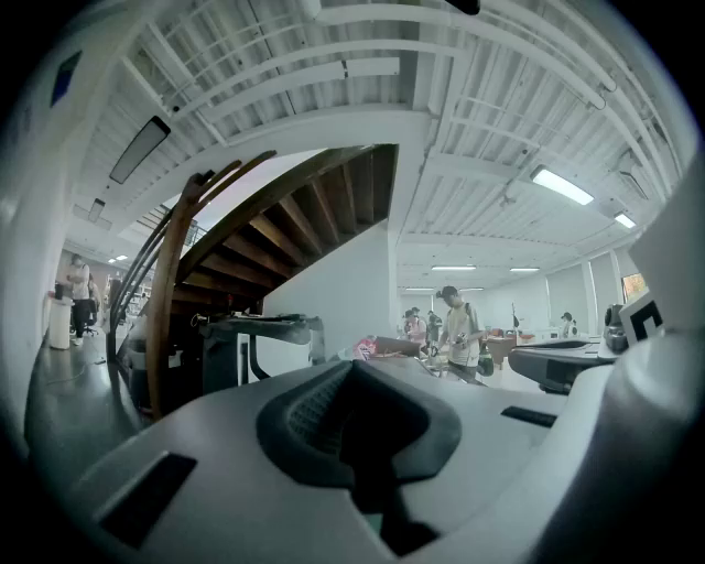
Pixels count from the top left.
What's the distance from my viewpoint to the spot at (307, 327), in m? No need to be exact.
1.18 m
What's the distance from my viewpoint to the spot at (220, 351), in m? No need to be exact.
0.82 m
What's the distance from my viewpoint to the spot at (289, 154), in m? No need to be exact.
1.22 m
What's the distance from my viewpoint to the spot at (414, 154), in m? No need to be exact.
1.23 m
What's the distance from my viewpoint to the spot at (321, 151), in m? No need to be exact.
1.19 m
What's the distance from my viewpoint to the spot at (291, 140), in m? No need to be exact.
1.08 m
